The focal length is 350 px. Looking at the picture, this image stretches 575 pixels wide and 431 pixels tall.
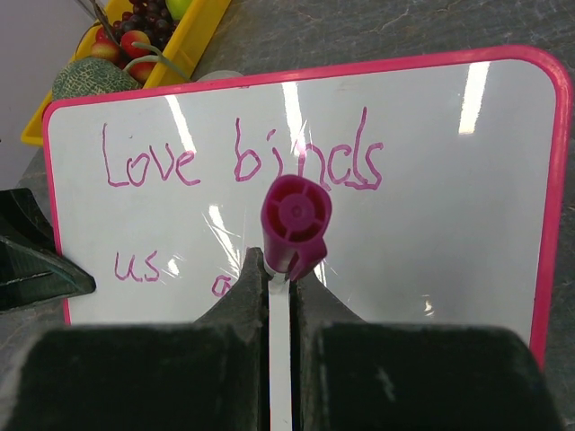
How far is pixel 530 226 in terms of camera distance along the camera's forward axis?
15.0cm

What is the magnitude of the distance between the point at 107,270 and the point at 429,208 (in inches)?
9.77

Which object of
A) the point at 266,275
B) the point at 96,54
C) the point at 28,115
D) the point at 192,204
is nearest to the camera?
the point at 266,275

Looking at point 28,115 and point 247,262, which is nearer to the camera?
point 247,262

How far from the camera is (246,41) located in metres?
0.525

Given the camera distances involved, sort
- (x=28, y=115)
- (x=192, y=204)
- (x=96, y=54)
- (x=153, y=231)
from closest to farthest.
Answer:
(x=192, y=204), (x=153, y=231), (x=96, y=54), (x=28, y=115)

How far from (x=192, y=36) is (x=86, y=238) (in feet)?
1.222

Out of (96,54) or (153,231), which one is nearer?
(153,231)

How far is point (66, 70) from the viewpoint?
0.437m

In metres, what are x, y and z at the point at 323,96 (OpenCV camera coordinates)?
(0.020, -0.062, 0.181)

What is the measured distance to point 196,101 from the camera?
8.59 inches

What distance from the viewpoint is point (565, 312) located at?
24.4 centimetres

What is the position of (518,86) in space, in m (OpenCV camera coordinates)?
(0.097, -0.054, 0.145)

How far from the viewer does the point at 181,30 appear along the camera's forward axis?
19.41 inches

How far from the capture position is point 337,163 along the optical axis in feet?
0.603

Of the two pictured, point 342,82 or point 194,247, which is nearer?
point 342,82

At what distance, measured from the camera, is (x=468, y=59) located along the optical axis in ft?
0.499

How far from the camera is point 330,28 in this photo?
18.33 inches

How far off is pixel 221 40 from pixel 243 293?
55.1 centimetres

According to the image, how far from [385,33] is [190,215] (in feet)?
1.126

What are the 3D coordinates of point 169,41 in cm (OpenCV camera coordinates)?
(-16.3, -24.4, 48.8)

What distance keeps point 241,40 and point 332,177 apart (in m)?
0.435

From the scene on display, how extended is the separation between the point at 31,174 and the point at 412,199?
68.0cm
